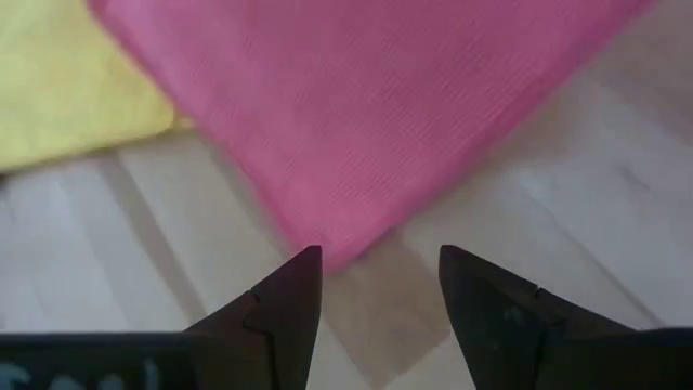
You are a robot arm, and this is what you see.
(1) how far sideways is the pink cloth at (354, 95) from the tool tip
Solution: 0.8cm to the left
(2) How far should the end effector advance along its axis to be level with the pink cloth?
Solution: about 4.9cm
(3) up/down in my cam frame to face the pink cloth
Solution: up
